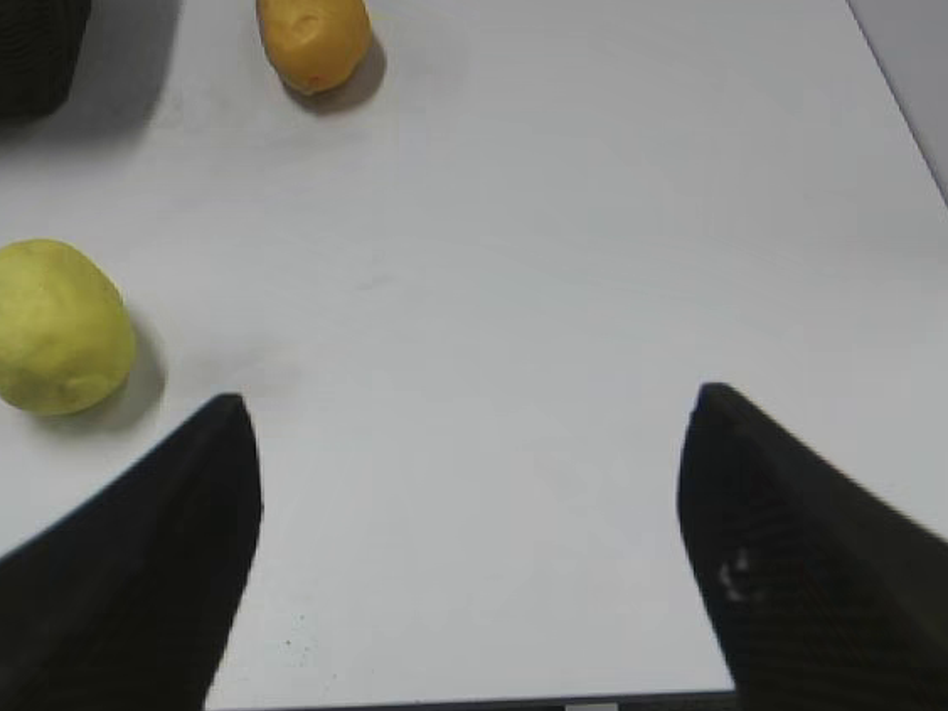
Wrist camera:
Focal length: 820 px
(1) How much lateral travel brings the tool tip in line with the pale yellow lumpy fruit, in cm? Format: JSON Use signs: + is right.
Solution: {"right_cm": -16.0}
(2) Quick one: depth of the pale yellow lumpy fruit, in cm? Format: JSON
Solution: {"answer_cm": 31.9}
